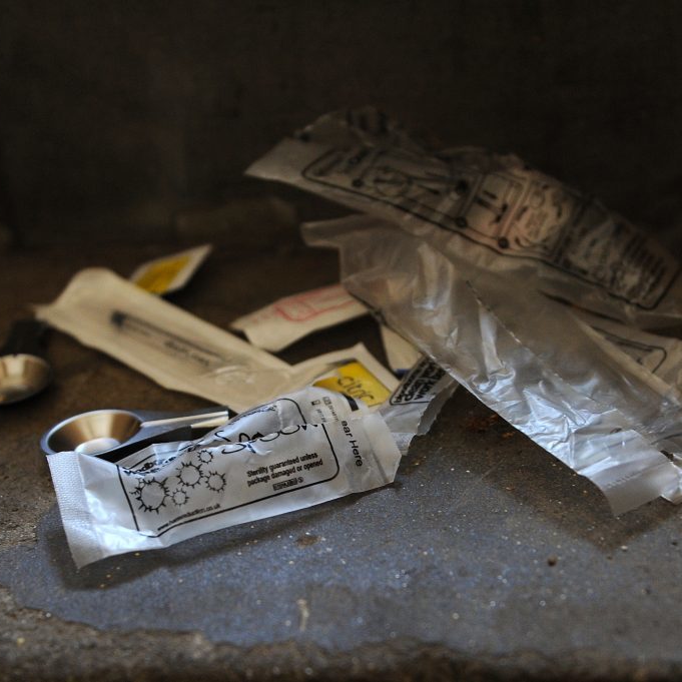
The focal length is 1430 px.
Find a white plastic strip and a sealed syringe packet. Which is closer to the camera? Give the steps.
White plastic strip: at (222, 475), depth ≈ 40.4 cm
Sealed syringe packet: at (497, 219), depth ≈ 48.5 cm
Compare the depths: 40.4 < 48.5
Closer to the camera: white plastic strip
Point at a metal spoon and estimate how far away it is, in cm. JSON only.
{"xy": [12, 369], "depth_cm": 47.8}
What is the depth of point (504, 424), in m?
0.439
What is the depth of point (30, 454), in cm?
44.0
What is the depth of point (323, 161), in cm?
50.0
